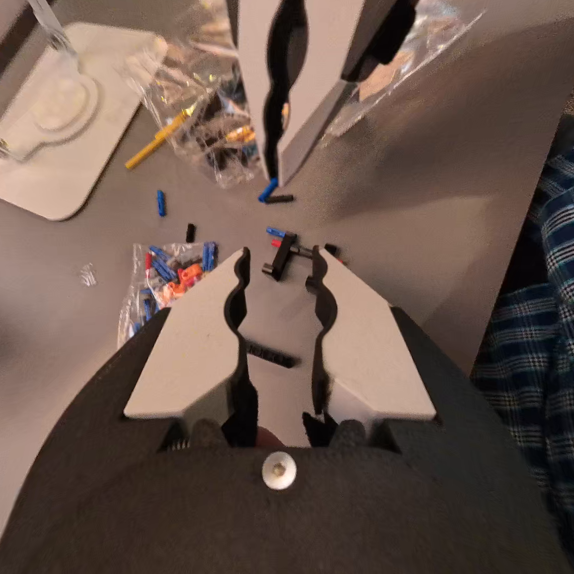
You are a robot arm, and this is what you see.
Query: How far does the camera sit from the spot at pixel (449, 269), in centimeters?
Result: 19 centimeters, roughly.
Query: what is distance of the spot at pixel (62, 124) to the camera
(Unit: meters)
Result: 0.27 meters, roughly.
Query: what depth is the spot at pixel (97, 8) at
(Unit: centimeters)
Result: That's 32 centimeters.
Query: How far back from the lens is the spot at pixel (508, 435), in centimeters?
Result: It's about 6 centimeters away.
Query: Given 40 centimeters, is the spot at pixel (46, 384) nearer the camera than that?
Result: yes
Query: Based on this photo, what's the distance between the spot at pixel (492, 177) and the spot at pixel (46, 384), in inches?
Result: approx 15 inches
